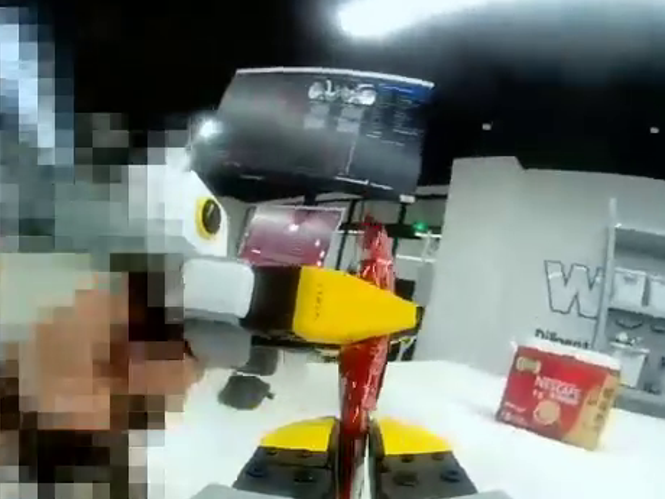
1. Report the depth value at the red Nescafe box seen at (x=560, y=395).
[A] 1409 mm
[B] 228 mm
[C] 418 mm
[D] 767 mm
C
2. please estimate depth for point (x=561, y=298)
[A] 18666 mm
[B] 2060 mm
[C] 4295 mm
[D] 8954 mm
B
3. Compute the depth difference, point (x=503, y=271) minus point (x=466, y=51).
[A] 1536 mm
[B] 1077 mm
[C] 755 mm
C
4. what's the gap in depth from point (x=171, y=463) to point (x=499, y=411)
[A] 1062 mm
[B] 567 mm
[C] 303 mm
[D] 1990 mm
C
